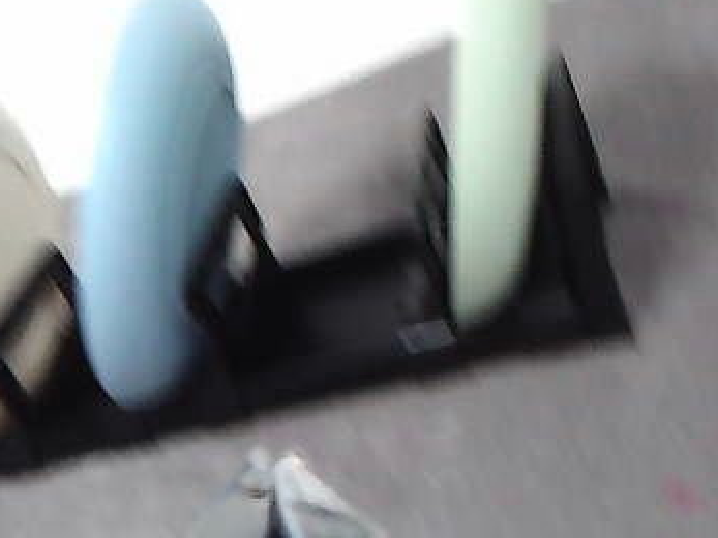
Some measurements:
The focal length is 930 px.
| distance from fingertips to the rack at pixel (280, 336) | 36.4 cm |
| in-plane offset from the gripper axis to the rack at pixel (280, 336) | right: 0.4 cm, down: 12.4 cm |
